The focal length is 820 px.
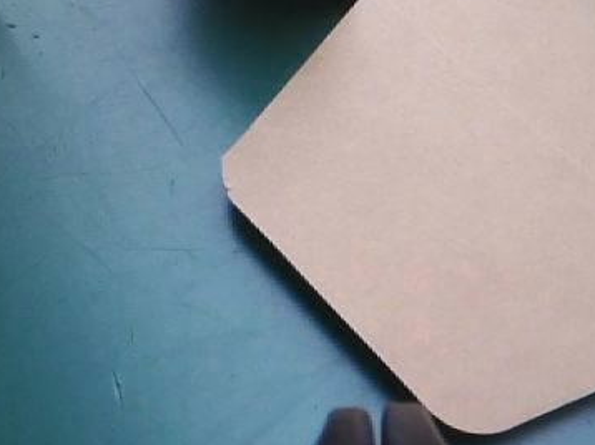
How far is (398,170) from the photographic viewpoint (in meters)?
0.281

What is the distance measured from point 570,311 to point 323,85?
4.70 inches

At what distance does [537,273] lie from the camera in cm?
26.0

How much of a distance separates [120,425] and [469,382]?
0.334 ft

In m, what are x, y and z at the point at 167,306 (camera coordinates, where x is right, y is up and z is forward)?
(-0.040, -0.026, 0.257)

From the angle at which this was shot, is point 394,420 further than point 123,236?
No

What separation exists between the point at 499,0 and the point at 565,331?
14.1cm

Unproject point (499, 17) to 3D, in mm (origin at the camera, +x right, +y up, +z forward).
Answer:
(78, 80, 317)

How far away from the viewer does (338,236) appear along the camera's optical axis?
268mm

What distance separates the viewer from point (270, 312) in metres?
0.255

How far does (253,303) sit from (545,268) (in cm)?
9.5

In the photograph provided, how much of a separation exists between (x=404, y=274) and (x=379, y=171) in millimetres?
40

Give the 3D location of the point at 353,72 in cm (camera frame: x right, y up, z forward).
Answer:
(2.1, 5.5, 30.4)

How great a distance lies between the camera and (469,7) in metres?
0.320

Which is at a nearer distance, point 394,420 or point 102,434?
point 394,420

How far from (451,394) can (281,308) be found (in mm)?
58

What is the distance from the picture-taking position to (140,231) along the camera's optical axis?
0.271m

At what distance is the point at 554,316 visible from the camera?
0.825 ft

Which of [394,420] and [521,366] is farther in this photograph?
[521,366]

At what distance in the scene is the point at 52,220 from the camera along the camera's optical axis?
274 mm

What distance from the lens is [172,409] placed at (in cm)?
24.0
